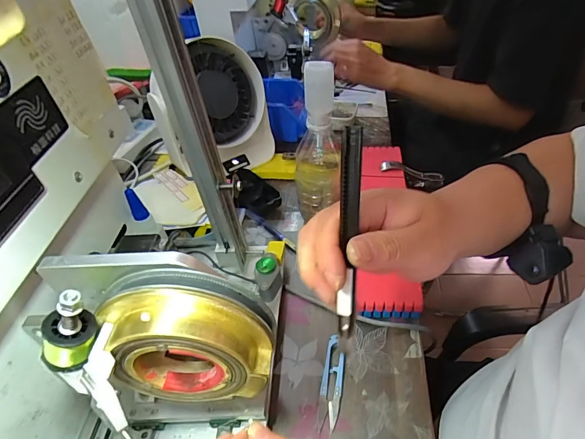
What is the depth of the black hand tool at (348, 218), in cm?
21.3
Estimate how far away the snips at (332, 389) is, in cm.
40.1
